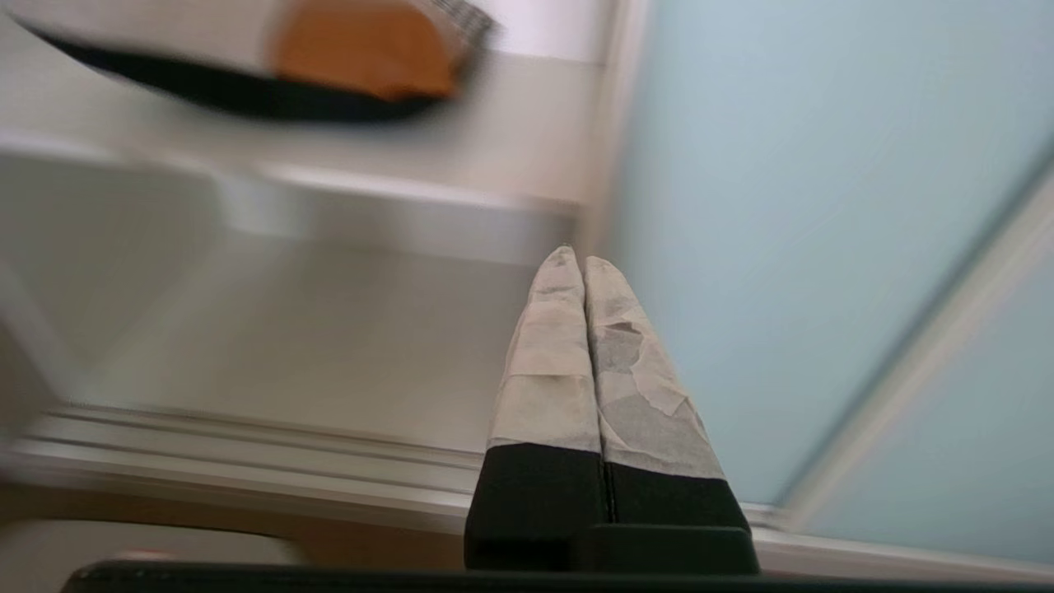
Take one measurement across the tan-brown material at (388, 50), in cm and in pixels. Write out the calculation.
True span: about 16.8 cm
Edge pixels: (275, 50), (454, 50)
Span in pixels = 454 - 275 = 179 px
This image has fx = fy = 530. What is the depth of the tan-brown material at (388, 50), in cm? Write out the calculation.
Depth = focal length * true span / span in pixels = 530 * 16.8 / 179 = 49.7 cm
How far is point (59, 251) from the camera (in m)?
0.705
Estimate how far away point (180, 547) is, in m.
0.689
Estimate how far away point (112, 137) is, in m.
0.530
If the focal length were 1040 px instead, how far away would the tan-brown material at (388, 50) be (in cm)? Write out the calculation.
Depth = focal length * true span / span in pixels = 1040 * 16.8 / 179 = 97.6 cm
